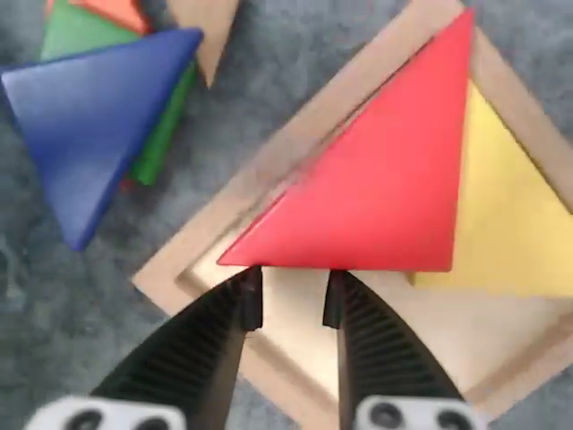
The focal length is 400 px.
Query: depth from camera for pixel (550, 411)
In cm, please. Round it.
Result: 15 cm
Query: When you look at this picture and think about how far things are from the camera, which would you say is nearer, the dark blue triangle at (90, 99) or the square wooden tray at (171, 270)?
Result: the dark blue triangle
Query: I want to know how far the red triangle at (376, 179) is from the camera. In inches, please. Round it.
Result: 4 in
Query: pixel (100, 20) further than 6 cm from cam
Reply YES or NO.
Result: YES
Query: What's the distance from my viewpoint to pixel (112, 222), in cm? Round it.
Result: 13 cm
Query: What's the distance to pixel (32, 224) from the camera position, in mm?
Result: 130 mm
